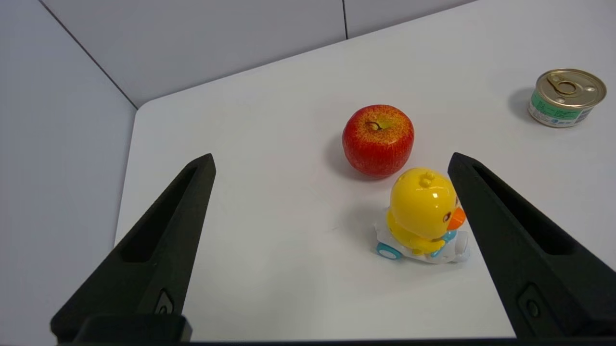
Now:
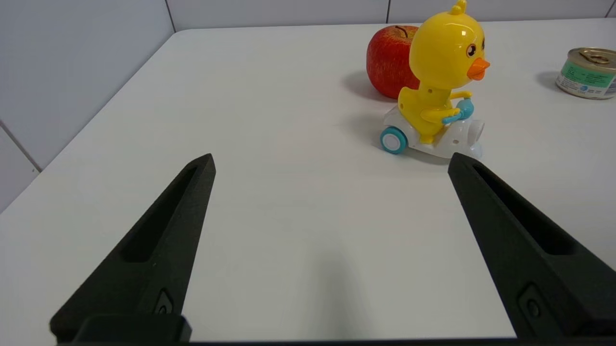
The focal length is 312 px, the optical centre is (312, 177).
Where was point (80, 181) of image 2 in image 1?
out of view
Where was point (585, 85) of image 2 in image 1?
[555, 119]
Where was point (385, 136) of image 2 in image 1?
[380, 250]
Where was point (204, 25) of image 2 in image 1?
[161, 91]
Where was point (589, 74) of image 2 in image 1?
[558, 111]
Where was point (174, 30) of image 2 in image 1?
[134, 106]
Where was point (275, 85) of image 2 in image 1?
[262, 179]
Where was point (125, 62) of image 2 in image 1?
[110, 187]
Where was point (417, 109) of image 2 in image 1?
[406, 238]
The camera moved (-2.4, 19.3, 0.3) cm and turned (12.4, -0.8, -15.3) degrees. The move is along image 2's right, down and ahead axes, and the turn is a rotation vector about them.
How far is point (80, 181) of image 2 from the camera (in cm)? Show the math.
Same point in image 1: out of view, so can't triangulate
Estimated depth ~ 27.6 cm
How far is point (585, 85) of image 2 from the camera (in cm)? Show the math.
Same point in image 1: (555, 119)
Lens distortion: small
Corrected for the turn = (555, 119) rotated by (-12.4, 0.8, 15.3) degrees = (561, 254)
Parallax in y = 254 - 85 = 169 px
Pixels from centre = 254 - 177 = 77 px
Depth = (focal length * move down - pixels from centre * move ahead) / parallax = (312 * 19.3 - 77 * 0.3) / 169 = (6021.6 - 23.1) / 169 = 5998.5 / 169 = 35.5 cm
